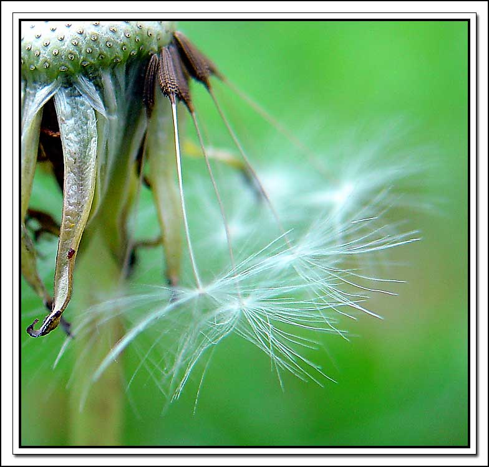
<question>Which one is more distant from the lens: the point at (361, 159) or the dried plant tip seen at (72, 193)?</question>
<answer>My answer is the point at (361, 159).</answer>
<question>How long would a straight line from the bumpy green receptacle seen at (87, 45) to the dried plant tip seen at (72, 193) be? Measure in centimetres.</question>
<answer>Approximately 0.8 centimetres.</answer>
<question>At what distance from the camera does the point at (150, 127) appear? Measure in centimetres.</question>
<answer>I'd estimate 4.9 centimetres.</answer>
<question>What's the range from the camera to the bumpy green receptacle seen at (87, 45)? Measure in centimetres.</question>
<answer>Approximately 4.5 centimetres.</answer>
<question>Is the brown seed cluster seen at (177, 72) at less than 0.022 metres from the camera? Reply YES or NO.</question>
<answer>NO</answer>
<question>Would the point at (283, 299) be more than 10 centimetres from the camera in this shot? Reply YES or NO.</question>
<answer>NO</answer>
